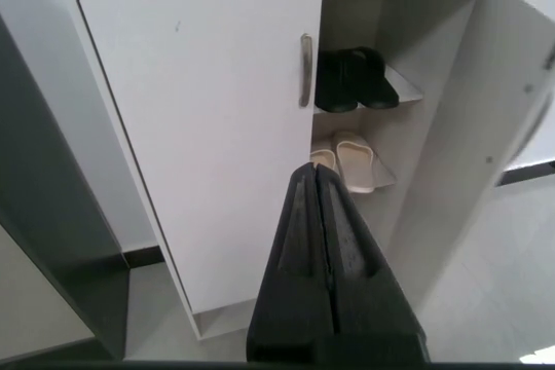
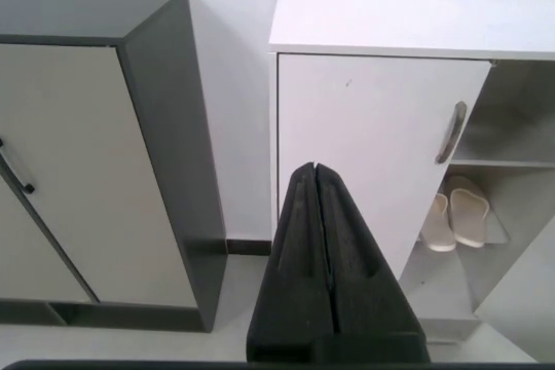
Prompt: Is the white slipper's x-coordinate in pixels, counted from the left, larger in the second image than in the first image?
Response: Yes.

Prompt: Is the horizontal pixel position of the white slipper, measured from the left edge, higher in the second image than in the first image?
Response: Yes.

